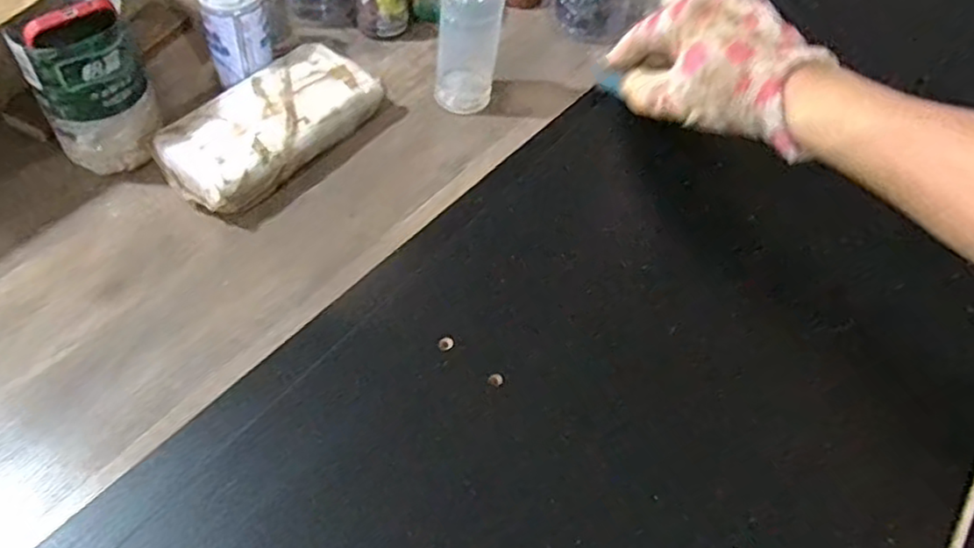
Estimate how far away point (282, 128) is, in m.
0.676
